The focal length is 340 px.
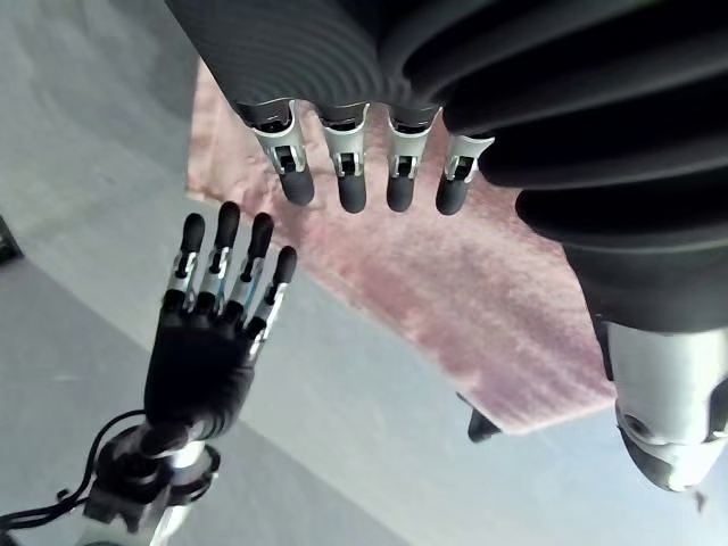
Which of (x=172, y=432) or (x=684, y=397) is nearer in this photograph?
(x=684, y=397)

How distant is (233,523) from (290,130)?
32.88 inches

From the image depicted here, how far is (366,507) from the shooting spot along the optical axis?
2.409ft

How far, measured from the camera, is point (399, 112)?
0.101 metres

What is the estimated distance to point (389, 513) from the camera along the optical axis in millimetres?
688

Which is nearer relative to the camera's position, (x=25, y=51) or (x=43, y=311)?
(x=25, y=51)

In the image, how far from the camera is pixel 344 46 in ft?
0.205

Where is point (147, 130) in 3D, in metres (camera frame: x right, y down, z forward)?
(-0.256, -0.174, 0.379)

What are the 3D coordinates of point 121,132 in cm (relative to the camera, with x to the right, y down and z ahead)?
(-30.5, -18.3, 40.3)

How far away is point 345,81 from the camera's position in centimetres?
7.2

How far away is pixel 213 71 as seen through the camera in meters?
0.076

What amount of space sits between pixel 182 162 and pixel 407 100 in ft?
1.293

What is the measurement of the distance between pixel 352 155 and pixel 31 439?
3.199ft

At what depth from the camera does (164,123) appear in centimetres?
36.0

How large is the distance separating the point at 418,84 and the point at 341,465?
795 mm

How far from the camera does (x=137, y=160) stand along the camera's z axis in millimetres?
423
